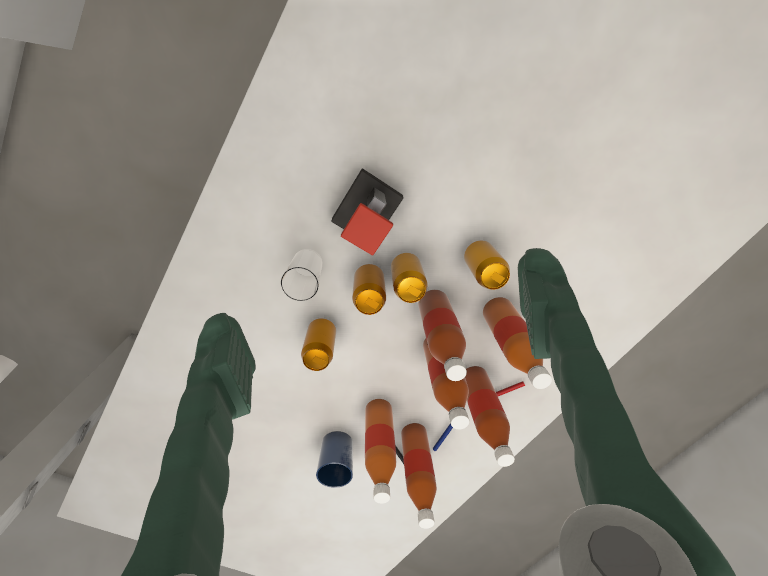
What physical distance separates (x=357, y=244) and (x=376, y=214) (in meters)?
0.056

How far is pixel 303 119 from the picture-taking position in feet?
2.155

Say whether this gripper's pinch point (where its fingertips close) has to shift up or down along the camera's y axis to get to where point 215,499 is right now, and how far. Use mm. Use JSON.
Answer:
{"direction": "down", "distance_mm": 47}

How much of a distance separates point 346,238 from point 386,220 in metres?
0.067

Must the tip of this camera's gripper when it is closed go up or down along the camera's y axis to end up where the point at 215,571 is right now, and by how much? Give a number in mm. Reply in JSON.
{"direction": "down", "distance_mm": 55}

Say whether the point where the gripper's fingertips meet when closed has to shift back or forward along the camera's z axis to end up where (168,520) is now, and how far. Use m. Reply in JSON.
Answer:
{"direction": "back", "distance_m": 0.091}

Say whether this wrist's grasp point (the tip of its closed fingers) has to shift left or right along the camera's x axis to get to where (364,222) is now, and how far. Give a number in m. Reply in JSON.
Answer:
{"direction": "left", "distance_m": 0.028}

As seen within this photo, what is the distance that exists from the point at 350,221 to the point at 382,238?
56 mm

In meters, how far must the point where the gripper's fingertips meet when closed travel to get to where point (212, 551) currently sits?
0.107

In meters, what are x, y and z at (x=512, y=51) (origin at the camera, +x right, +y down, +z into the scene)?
(0.210, -0.386, 0.625)

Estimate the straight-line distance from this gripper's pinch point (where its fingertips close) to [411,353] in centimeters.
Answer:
71.8

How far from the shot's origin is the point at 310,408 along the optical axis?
937mm

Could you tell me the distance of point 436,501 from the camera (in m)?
1.107

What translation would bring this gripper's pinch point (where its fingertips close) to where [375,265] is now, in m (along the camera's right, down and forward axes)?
(-0.015, -0.056, 0.589)

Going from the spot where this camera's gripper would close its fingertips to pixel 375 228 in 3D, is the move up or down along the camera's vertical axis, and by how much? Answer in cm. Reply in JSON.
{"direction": "up", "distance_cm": 10.2}

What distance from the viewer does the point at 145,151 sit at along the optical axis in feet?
4.385

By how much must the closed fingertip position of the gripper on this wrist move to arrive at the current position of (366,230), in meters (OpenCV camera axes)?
(-0.025, -0.099, 0.408)

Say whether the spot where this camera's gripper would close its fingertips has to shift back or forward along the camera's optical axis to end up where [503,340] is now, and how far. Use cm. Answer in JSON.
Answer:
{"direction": "forward", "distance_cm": 53.1}

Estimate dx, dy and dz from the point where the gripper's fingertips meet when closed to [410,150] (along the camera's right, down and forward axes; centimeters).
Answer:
(4.9, -25.7, 50.9)

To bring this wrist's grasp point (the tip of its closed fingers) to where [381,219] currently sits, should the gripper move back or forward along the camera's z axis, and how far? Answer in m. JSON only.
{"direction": "forward", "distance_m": 0.402}
